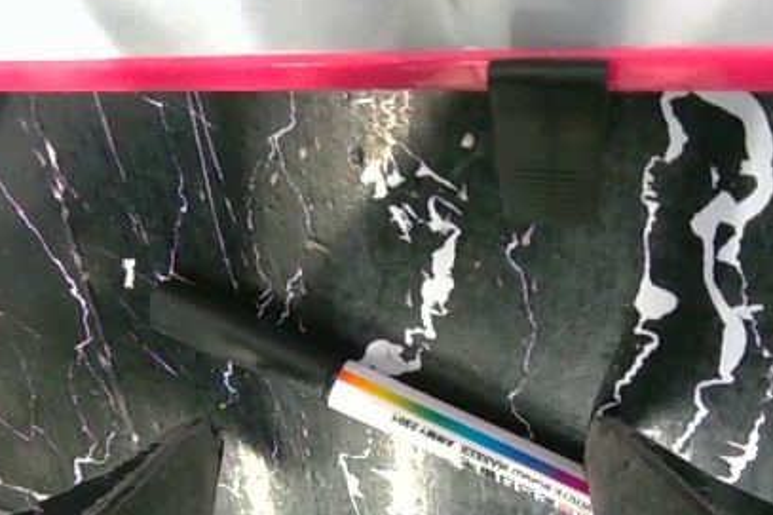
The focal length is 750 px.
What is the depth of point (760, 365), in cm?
13.1
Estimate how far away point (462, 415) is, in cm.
15.7
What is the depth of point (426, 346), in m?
0.153
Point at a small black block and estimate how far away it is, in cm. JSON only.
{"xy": [542, 164], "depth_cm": 9.0}
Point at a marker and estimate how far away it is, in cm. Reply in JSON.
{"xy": [447, 426], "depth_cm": 15.6}
